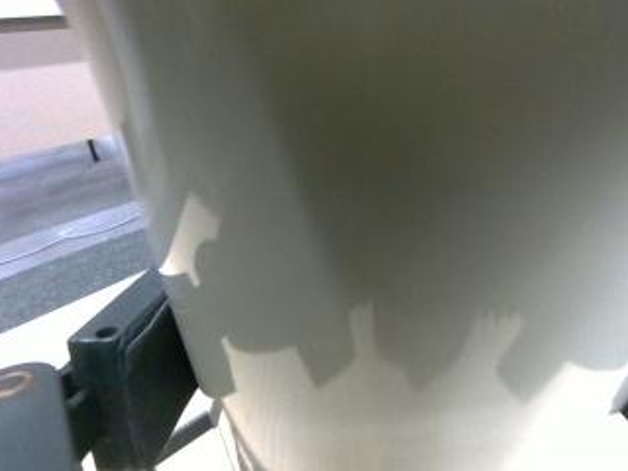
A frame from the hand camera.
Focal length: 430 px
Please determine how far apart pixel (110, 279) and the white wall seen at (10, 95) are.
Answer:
0.6 m
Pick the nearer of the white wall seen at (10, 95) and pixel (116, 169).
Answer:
the white wall seen at (10, 95)
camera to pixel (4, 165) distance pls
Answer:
2.0 m
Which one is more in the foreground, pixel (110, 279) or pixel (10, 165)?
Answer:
pixel (110, 279)
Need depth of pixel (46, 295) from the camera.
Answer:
1.4 m
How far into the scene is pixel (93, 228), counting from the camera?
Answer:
1.7 m
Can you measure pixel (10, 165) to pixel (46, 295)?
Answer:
1.0 m
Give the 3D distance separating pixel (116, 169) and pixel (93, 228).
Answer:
0.5 m
